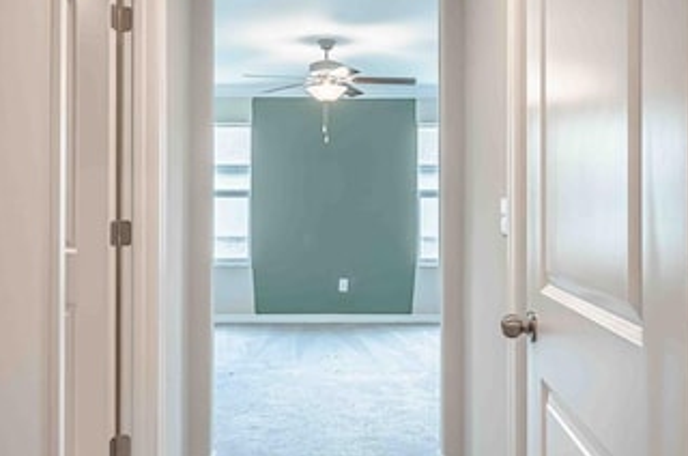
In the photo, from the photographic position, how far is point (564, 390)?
53.4 inches

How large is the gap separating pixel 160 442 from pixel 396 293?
6.26 m

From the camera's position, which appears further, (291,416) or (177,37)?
(291,416)

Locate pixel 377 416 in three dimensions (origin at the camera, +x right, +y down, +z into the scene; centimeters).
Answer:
(18, 103, 486)

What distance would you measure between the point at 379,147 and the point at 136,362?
6.30 meters

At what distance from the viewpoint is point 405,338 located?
7.99 m

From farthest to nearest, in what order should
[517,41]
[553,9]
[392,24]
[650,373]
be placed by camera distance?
[392,24] → [517,41] → [553,9] → [650,373]

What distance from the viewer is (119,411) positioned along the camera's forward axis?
3.00 metres

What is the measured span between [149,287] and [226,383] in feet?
9.70

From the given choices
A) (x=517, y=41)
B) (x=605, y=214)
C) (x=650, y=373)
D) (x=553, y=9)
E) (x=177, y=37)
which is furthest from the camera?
(x=177, y=37)

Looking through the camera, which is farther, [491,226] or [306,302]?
[306,302]

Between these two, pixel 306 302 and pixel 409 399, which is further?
pixel 306 302

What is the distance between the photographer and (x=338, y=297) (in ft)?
30.1

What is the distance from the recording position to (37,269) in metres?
1.74

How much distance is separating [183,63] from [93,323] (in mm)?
1154

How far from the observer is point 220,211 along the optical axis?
30.4ft

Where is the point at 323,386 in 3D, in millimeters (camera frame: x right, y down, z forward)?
(-133, 1025, 5743)

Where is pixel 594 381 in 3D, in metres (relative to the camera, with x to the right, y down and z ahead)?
(0.34, 0.21, 1.20)

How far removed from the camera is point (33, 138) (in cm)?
172

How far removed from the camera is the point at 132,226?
2.97 meters

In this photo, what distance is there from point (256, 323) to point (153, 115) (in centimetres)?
619

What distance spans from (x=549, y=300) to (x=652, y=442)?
47 cm

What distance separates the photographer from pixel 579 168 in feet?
4.21
